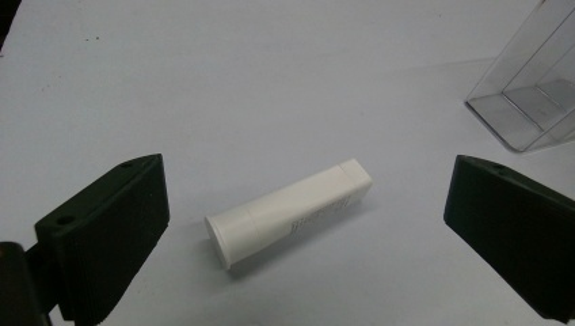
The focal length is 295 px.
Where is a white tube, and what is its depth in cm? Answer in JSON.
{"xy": [288, 210], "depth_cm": 14.6}
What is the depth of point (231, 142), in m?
0.194
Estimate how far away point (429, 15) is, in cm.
32.8
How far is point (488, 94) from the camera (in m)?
0.245
